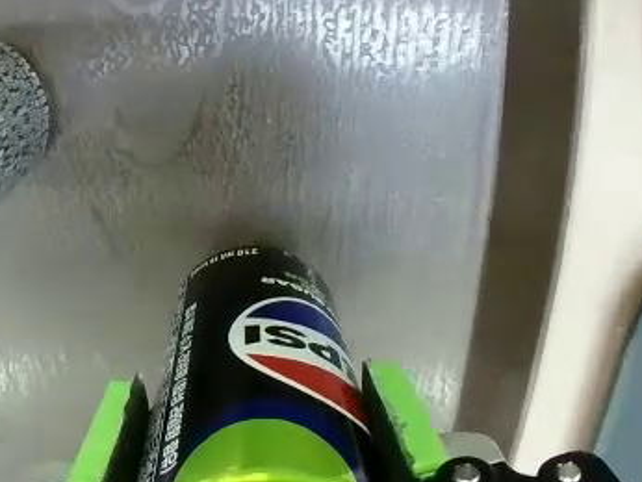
Distance of the point at <526, 193> from the lens?
1: 44.6 cm
2: 22.0 cm
2
camera to the point at <97, 160> distance pls
1: 161.8 cm
2: 81.4 cm
3: 41.0 cm
4: 20.6 cm
4
Going by depth from the camera, is the point at <73, 82> the nearer one relative to the point at <409, 243>?
1: No
2: Yes
2
What's the distance from my viewpoint to the point at <633, 345>?
1: 85.1 cm
2: 57.5 cm
3: 38.8 cm
4: 26.2 cm
4
If you measured straight from the point at <526, 193> to the point at <97, 160> with a ruler, what would you get?
1: 29.7 cm
2: 6.8 cm
3: 14.2 cm
3
Of the two, the point at <249, 282> and the point at <323, 260>, which is closest to the camera?
1: the point at <323, 260>
2: the point at <249, 282>
2
Please determine how far apart the point at <409, 243> and the point at <633, 345> are.
1: 3.1 cm
2: 11.6 cm
3: 6.0 cm
4: 1.6 cm
2
